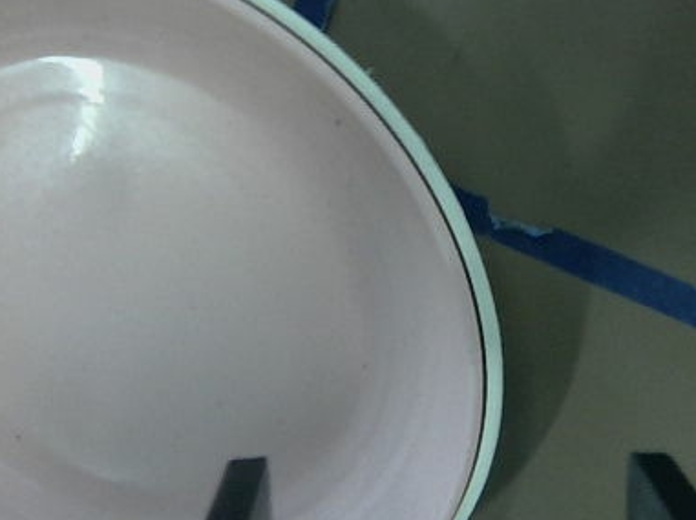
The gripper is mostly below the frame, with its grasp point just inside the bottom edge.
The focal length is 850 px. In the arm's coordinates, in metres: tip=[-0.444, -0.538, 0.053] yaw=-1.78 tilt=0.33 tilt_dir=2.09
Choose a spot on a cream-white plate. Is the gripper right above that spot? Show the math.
Cream-white plate: at (125, 239)
Spot straight below the gripper: (477, 382)
Gap right in the picture ~ -0.099 m
Gap up in the picture ~ 0.021 m
Picture right, in the arm's axes = (cos(yaw), sin(yaw)) = (cos(-1.78), sin(-1.78)) = (-0.208, -0.978)
Picture up, in the arm's axes = (-sin(yaw), cos(yaw)) = (0.978, -0.208)
Move = gap right * picture right + gap up * picture up = -0.099 * (-0.208, -0.978) + 0.021 * (0.978, -0.208) = (0.041, 0.092) m
Target = tip + move = (-0.444, -0.538) + (0.041, 0.092) = (-0.403, -0.446) m
Distance to move = sqrt(0.041**2 + 0.092**2) = 0.101 m
Lined up (within 0.02 m)? 0.101 >= 0.02, so no
